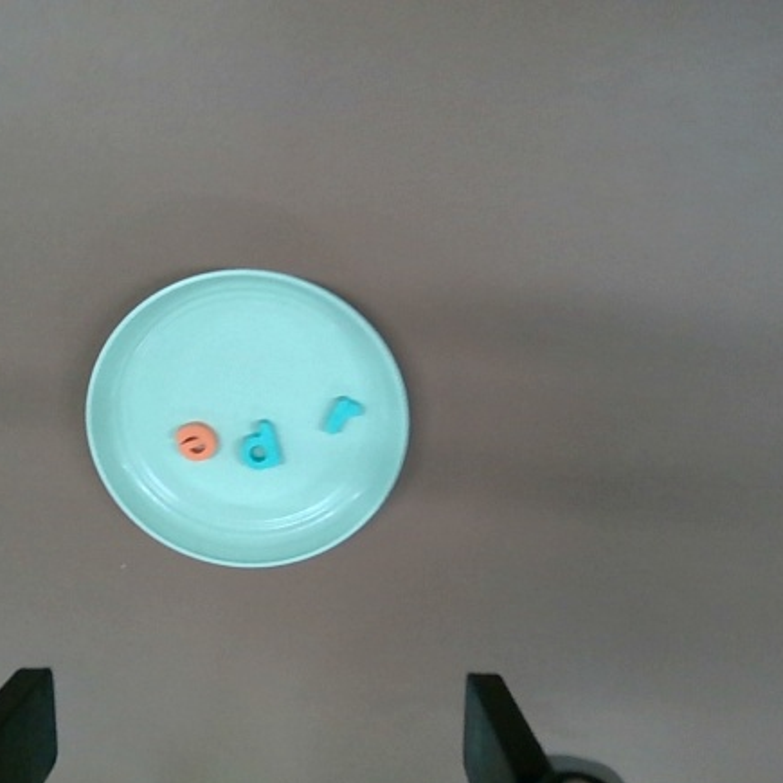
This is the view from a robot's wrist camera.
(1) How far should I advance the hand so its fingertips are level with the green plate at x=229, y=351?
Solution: ~282 mm
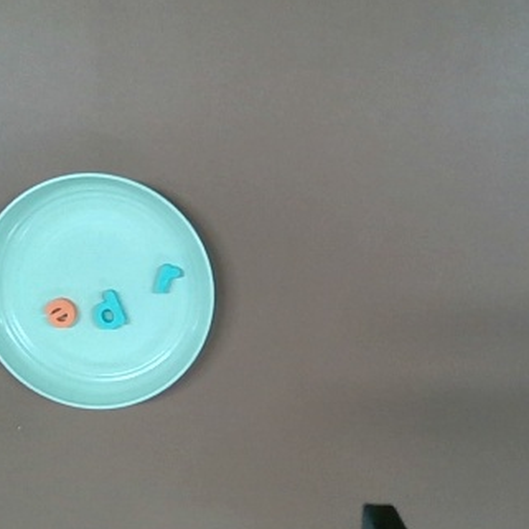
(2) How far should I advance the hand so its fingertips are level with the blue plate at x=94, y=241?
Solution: ~383 mm
